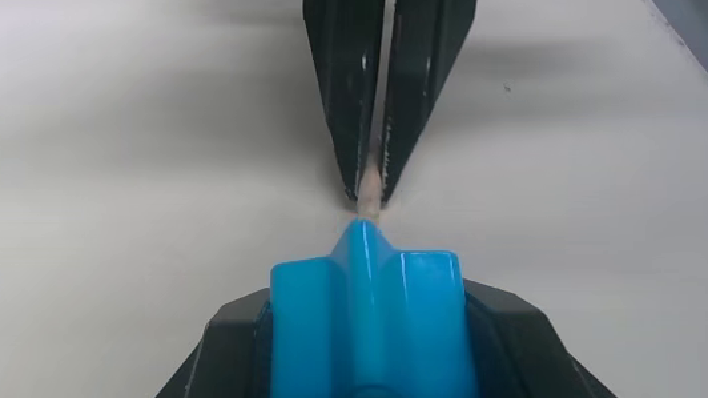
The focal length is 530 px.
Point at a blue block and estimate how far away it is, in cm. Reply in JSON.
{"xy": [373, 354], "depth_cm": 7.0}
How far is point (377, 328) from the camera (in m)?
0.073
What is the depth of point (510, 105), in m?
0.132
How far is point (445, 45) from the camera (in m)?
0.104
